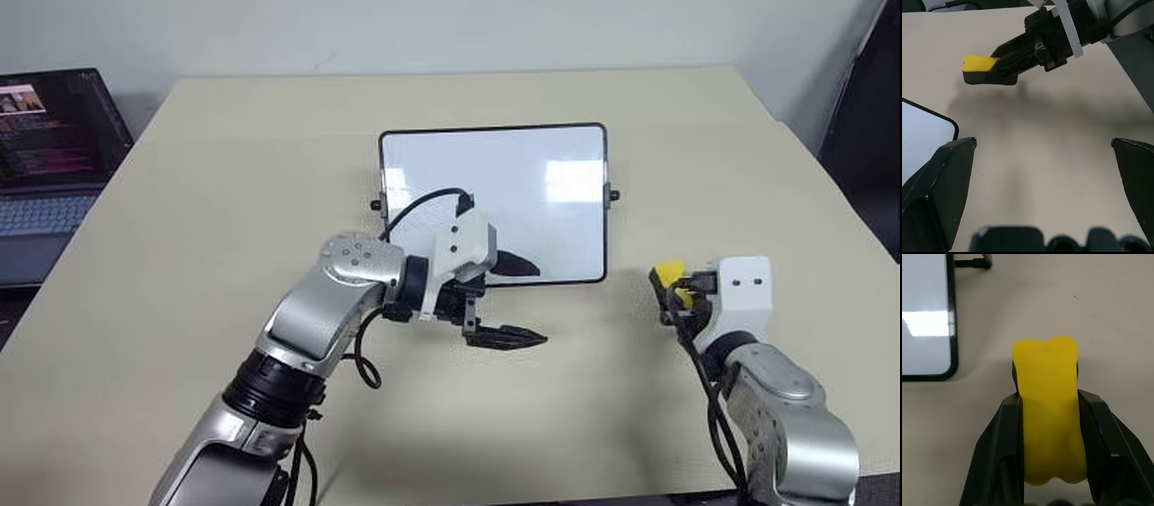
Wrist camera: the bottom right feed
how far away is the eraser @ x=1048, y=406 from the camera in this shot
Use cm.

The distance from the camera to the eraser @ x=1048, y=406 is 8.4 cm.

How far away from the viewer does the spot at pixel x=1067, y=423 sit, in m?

The distance between the lens and the spot at pixel x=1067, y=423 is 0.082 m.

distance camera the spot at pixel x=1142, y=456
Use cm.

The depth of the spot at pixel x=1142, y=456 is 6.1 cm.

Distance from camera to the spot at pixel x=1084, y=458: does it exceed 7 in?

nope

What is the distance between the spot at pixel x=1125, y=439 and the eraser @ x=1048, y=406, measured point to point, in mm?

The distance of the spot at pixel x=1125, y=439 from the eraser @ x=1048, y=406 is about 31 mm.

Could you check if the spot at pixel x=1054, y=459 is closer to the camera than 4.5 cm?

nope

